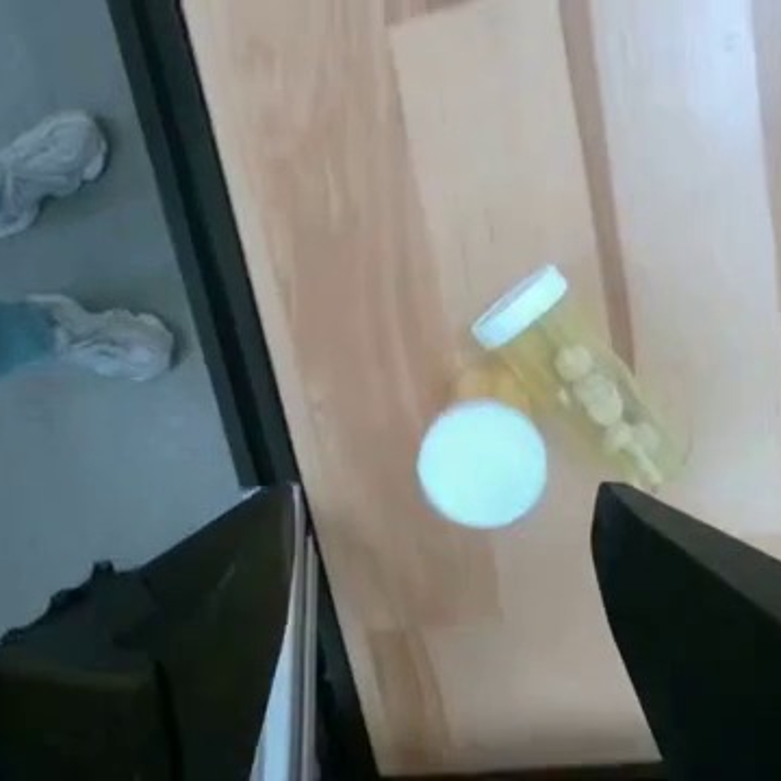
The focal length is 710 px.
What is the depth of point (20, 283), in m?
1.116
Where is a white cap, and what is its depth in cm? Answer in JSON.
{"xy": [482, 458], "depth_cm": 14.4}
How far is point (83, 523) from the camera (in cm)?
119.2
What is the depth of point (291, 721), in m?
0.191
